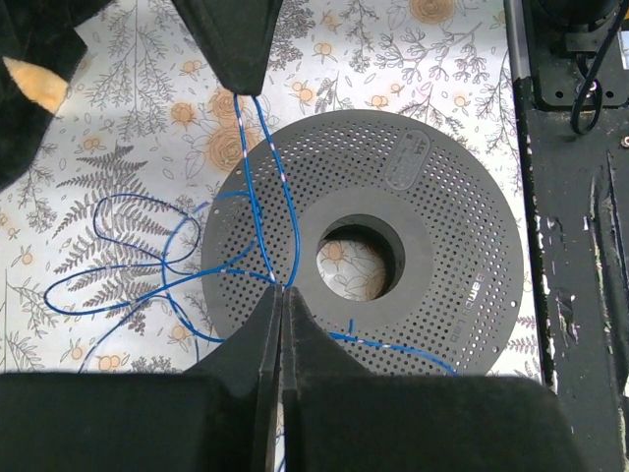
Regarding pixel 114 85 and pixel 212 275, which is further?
pixel 114 85

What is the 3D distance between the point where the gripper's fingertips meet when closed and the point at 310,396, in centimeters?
11.1

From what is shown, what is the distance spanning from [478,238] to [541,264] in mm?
100

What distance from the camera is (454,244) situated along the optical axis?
0.876 feet

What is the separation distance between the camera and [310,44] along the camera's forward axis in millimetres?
373

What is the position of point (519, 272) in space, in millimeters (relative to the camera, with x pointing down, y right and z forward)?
(23, 125, 265)

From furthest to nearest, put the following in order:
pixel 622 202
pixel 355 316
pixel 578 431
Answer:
pixel 622 202 → pixel 578 431 → pixel 355 316

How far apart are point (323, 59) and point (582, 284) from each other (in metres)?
0.276

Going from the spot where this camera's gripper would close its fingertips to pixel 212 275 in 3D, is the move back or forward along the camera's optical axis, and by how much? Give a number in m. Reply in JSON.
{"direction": "forward", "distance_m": 0.111}

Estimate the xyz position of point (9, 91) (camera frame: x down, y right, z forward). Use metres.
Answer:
(-0.116, -0.245, 0.323)

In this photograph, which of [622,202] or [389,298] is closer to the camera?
[389,298]

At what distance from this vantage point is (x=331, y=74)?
1.203 feet

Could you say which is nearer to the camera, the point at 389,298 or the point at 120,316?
the point at 389,298

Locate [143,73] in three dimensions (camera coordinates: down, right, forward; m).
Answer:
(-0.143, -0.151, 0.364)

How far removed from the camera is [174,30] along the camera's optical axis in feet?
1.225

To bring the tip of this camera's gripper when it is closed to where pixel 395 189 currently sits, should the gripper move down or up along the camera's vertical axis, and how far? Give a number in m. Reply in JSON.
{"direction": "up", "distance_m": 0.050}

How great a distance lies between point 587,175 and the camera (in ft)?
1.144

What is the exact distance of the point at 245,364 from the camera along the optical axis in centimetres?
8.0

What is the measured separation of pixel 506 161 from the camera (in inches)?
13.87

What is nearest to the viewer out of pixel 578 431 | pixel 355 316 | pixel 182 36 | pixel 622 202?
pixel 355 316

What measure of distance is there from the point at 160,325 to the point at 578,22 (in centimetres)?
41.5

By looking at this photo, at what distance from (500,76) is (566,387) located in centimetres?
25.4

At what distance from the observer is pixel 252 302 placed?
0.257 m

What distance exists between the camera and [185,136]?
0.351m

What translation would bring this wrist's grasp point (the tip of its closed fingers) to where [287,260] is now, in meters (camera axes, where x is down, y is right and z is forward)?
(-0.005, -0.006, 0.114)

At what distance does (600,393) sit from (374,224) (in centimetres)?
20.8

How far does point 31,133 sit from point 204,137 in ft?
0.466
